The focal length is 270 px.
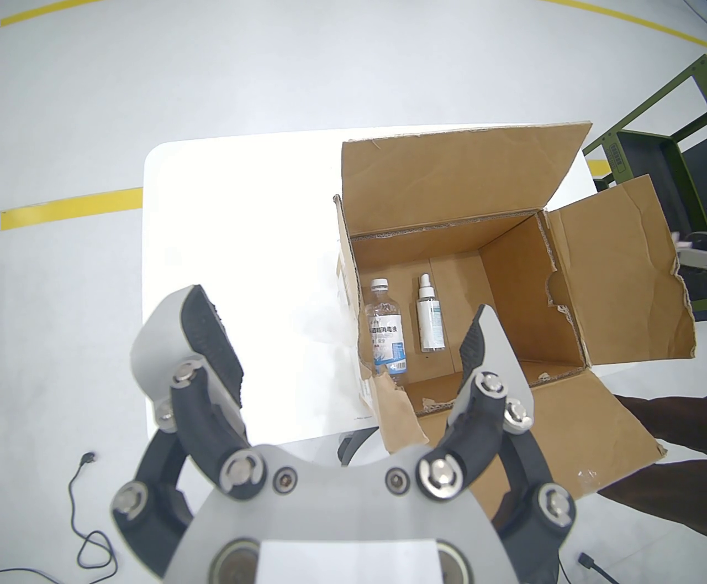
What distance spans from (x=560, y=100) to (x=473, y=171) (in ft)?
6.274

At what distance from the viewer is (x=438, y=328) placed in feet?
1.493

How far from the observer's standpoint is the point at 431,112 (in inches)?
52.62

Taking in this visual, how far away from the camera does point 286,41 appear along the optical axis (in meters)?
1.357

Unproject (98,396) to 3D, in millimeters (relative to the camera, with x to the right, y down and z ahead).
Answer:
(-951, 393, 962)

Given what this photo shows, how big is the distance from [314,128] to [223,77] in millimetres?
560

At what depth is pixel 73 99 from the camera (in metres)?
1.188

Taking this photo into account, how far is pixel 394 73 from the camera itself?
1369 millimetres

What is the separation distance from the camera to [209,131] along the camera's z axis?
3.984 ft

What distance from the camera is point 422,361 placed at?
476 mm

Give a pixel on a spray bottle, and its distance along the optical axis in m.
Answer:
(429, 324), 0.456 m

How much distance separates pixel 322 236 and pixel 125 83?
63.49 inches

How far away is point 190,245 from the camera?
484 mm

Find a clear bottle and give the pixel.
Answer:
[387, 337]

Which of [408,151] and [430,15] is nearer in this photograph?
[408,151]

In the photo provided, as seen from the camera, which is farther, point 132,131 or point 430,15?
point 430,15

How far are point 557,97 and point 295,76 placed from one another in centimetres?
153.0

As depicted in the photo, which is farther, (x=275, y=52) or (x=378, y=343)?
(x=275, y=52)

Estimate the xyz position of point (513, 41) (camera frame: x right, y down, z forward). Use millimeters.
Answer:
(1078, -1599, 1510)
